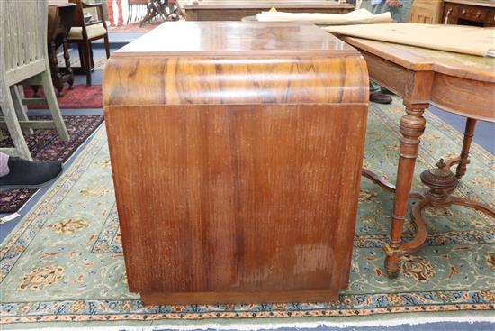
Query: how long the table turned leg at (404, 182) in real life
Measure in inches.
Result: 22.4
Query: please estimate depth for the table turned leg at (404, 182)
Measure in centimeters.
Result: 207.1
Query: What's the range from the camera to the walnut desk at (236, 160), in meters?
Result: 1.869
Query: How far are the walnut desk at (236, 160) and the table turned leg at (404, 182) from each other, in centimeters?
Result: 60.8
